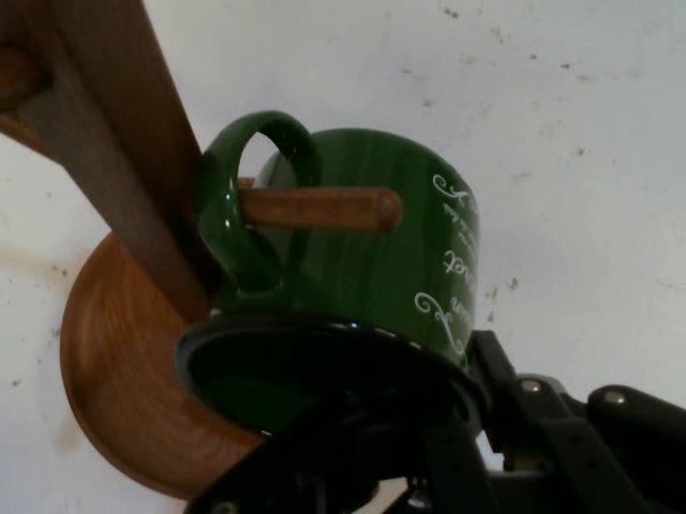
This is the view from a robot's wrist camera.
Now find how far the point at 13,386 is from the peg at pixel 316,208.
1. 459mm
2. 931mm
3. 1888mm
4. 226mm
4

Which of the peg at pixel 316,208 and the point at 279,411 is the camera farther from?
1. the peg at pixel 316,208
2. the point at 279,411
2

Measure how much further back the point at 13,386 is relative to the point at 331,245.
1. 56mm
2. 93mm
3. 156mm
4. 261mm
3

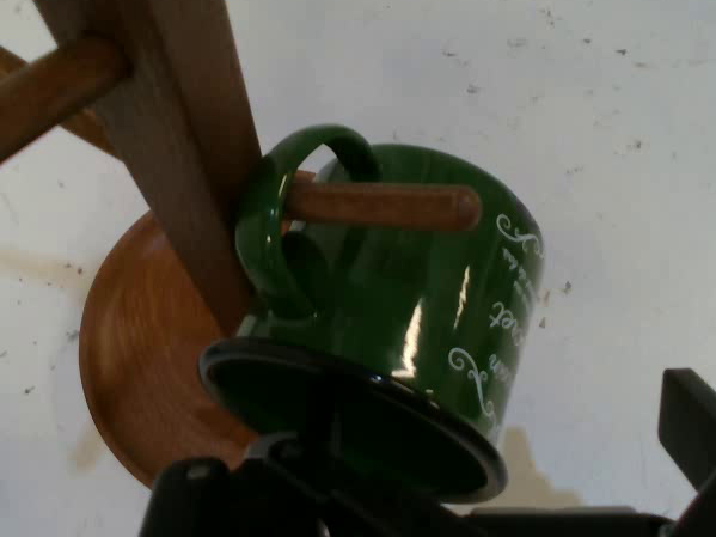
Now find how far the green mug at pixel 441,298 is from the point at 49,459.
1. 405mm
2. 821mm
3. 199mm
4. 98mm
3

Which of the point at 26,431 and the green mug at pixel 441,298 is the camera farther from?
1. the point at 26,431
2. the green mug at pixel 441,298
1

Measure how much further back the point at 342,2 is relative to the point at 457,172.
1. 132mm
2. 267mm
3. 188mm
3

